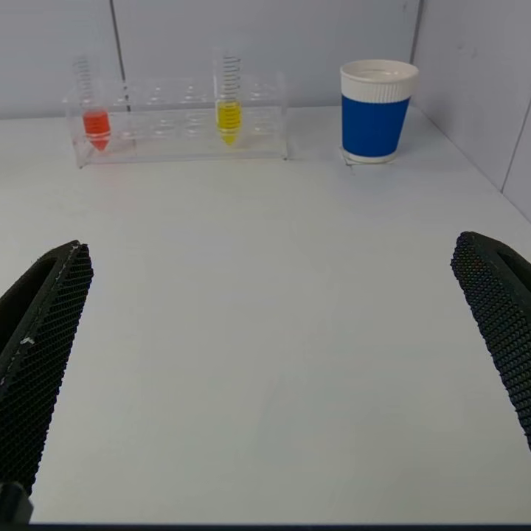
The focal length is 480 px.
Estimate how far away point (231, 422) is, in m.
0.26
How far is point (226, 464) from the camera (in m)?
0.24
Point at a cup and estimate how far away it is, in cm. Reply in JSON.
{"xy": [374, 96], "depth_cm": 46.7}
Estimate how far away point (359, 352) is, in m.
0.30
